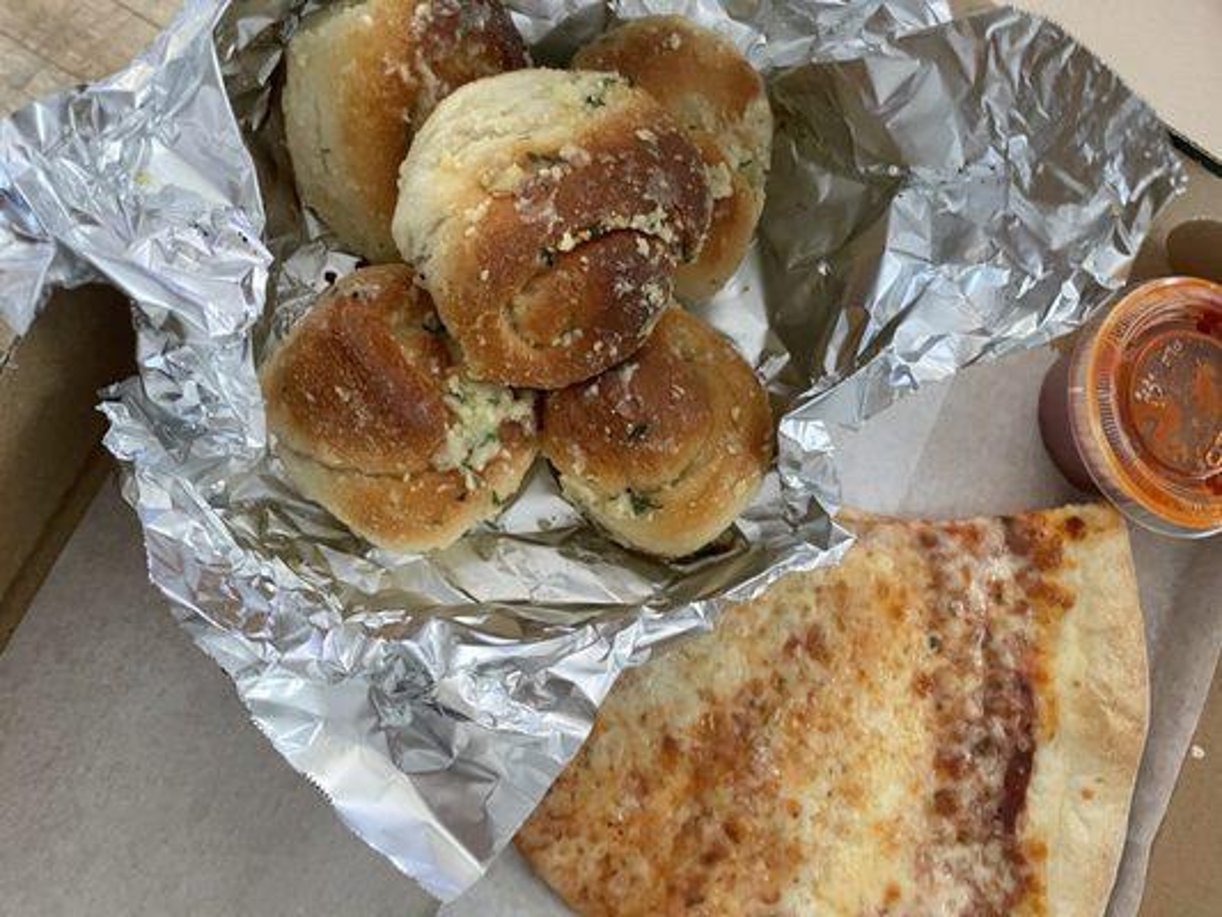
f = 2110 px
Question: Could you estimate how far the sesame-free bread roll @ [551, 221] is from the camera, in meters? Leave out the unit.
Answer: 0.485

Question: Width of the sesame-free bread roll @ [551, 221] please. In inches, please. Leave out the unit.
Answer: 2.9

